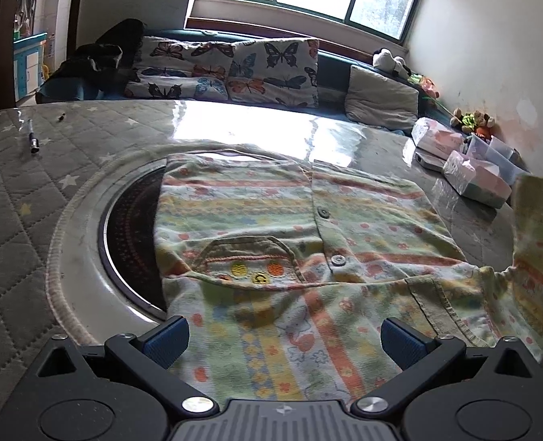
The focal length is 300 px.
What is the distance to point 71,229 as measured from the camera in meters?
0.218

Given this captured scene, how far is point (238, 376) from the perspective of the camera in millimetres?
149

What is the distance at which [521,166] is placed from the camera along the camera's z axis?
139.4 centimetres

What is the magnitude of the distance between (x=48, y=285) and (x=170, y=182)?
0.160 m

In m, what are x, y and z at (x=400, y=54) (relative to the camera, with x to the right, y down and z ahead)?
(1.297, -1.756, 2.551)

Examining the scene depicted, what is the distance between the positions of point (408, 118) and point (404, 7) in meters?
1.631

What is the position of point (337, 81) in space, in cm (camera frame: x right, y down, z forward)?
(45.6, -99.4, 192.6)

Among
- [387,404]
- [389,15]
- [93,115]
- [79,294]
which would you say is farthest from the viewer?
[389,15]

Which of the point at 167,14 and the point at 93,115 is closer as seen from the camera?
the point at 93,115

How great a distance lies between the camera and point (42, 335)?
0.140 metres

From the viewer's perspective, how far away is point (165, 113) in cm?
44.7

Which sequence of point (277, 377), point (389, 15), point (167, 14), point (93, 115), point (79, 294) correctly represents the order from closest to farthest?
1. point (277, 377)
2. point (79, 294)
3. point (93, 115)
4. point (167, 14)
5. point (389, 15)

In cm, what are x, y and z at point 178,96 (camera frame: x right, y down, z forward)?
(-50.9, -68.5, 148.8)

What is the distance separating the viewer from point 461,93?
191.4cm

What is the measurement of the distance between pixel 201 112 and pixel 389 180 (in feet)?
1.058

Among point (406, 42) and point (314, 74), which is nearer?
point (314, 74)

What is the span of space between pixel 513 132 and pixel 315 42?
1.471m

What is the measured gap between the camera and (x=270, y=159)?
384 millimetres

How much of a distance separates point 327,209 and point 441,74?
2650mm

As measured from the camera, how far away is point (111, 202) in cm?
25.8

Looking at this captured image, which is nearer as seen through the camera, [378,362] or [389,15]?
[378,362]

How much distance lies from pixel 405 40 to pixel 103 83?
2.882 metres

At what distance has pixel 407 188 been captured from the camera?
388 millimetres
